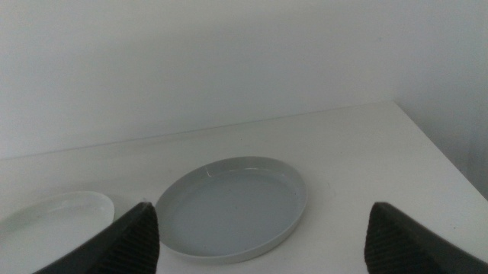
Tell me whether the jaws would still fall short of the grey bowl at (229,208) once pushed 4.6 in along their axis. (Y/N) Answer: Y
Compared with the jaws, is the grey bowl on the left or the right? Answer: Left
